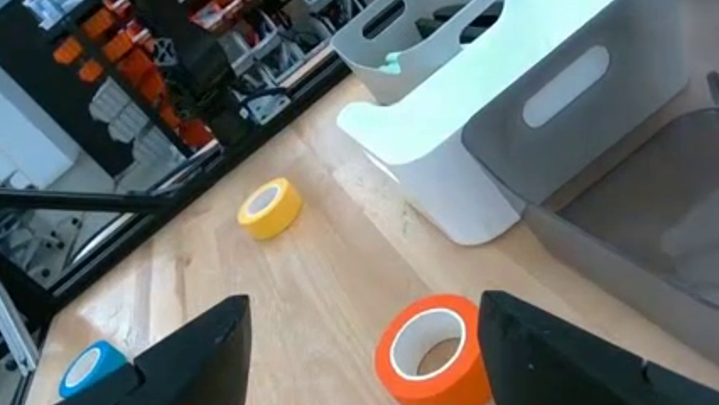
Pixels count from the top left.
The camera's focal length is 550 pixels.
true distance the spot at x=689, y=63 to the spot at x=343, y=154:
31.4 centimeters
the spot at x=689, y=63 camera range:
32.5 centimeters
camera depth of the spot at x=670, y=375:
7.2 centimeters
depth to the spot at x=674, y=4:
30.6 centimeters
closer one (the spot at x=26, y=235, the spot at x=343, y=154):
the spot at x=343, y=154
